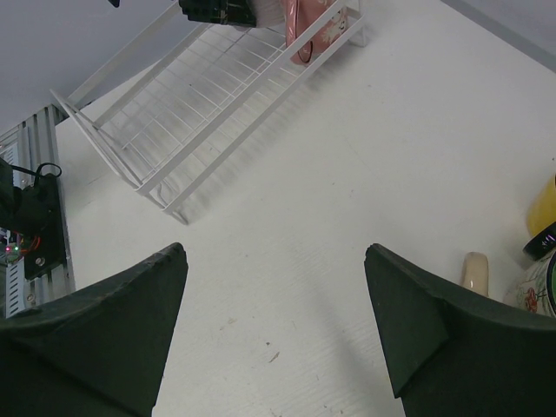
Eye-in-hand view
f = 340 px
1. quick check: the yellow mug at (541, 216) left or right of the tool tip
right
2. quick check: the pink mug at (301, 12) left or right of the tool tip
right
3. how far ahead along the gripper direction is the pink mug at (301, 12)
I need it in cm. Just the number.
38.3
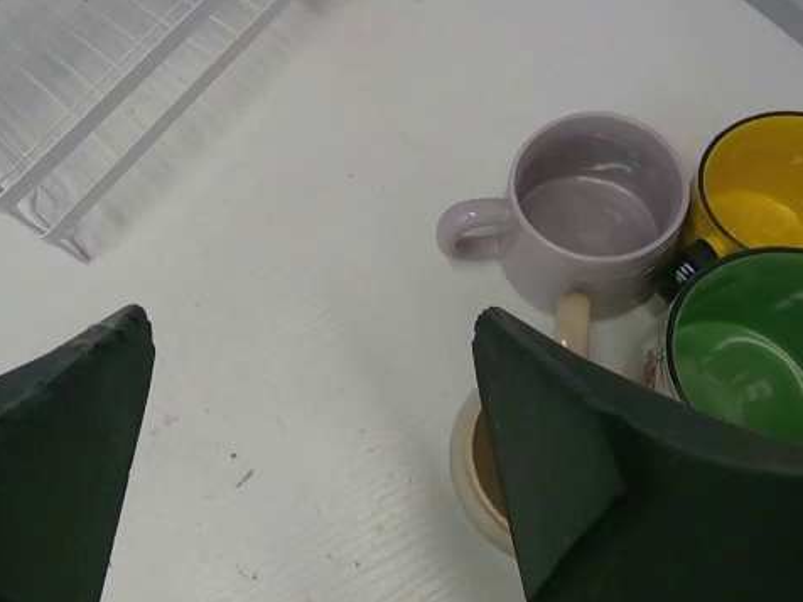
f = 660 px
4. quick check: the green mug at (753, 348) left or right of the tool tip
right
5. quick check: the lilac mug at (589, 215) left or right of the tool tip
right
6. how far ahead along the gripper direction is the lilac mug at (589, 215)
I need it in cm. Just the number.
20.4
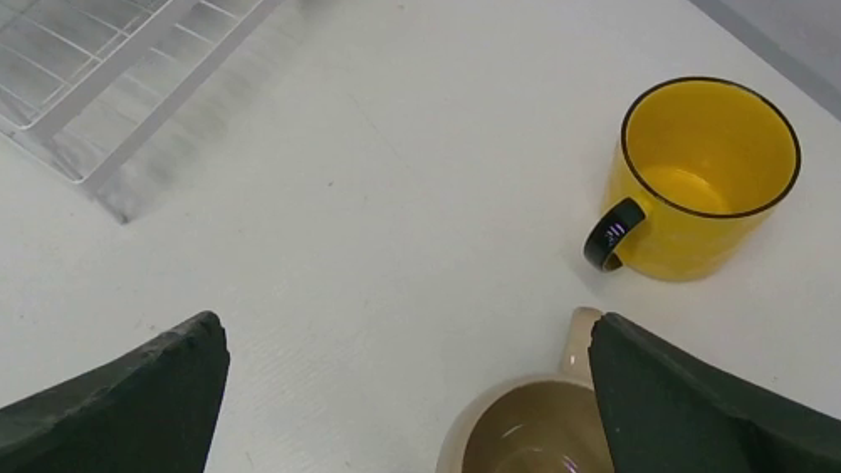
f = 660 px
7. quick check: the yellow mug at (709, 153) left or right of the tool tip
right
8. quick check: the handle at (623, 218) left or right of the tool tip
right
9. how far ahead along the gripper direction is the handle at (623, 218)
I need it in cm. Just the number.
13.8
